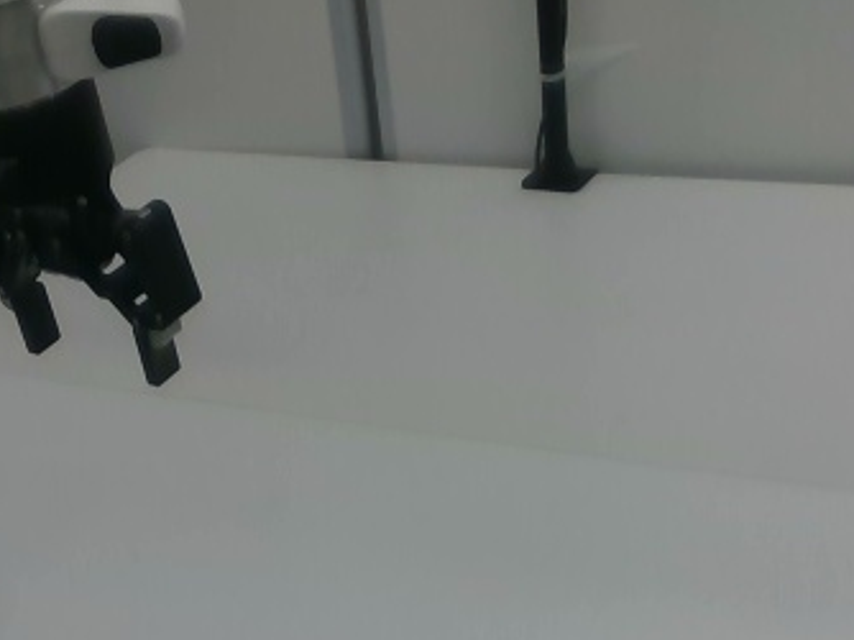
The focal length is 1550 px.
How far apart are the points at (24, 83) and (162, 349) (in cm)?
15.9
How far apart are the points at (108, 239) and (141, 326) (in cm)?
4.9
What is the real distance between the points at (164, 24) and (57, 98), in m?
0.07
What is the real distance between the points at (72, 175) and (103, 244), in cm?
4.1
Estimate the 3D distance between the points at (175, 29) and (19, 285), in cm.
18.8
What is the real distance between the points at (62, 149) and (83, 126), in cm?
1.6
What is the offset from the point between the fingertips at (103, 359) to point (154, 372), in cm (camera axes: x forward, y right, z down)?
-3.8, 3.3, 1.0
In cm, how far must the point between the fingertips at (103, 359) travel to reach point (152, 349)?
5.5
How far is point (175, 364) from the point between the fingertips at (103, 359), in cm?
5.7
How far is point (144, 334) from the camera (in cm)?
82.0
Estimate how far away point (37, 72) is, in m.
0.73
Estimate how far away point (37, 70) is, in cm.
73.0
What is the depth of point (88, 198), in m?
0.78
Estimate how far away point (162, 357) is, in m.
0.83
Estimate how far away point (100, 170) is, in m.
0.78
